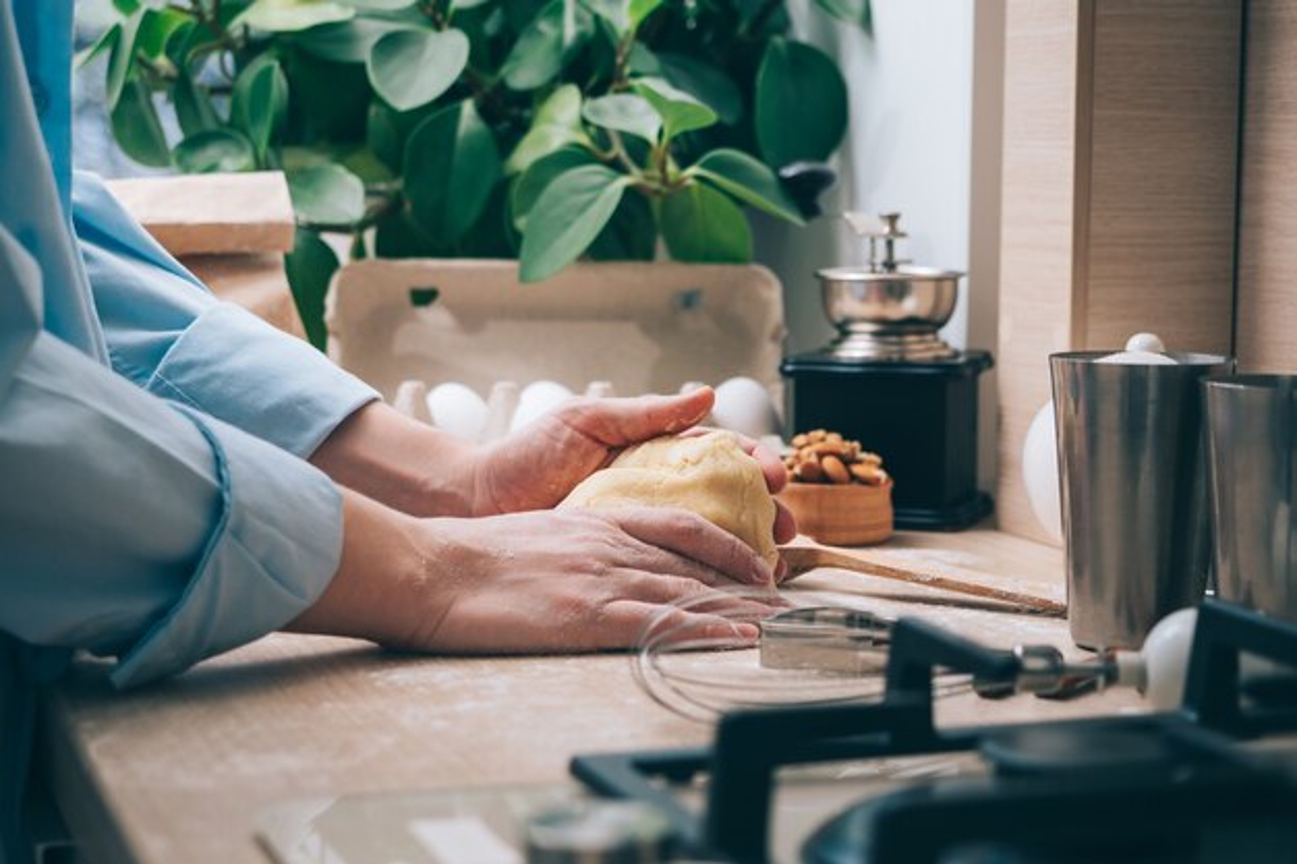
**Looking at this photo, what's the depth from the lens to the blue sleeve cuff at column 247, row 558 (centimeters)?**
127.2 centimeters

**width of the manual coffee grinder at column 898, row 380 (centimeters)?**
13.1 centimeters

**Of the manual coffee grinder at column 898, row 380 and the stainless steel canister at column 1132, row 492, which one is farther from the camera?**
the manual coffee grinder

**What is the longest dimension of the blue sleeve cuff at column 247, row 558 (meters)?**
0.122 meters

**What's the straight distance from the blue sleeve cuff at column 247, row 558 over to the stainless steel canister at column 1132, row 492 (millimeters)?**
403 millimeters

